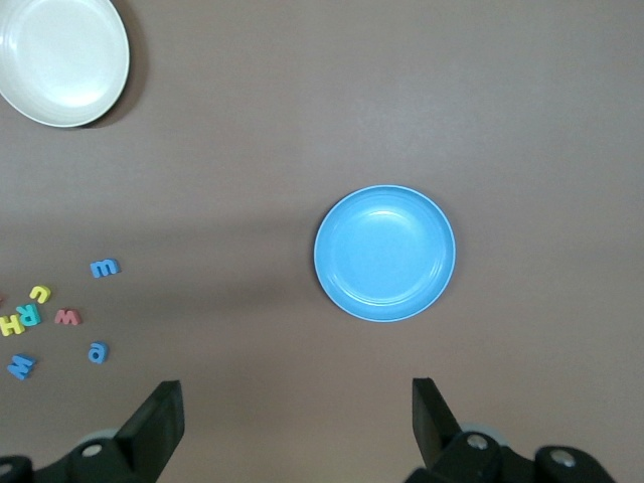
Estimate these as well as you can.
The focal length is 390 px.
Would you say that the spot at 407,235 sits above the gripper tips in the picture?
yes
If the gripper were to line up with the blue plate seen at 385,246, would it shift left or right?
right
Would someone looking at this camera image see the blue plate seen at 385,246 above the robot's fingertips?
yes
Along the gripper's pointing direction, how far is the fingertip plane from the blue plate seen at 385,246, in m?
0.405 metres
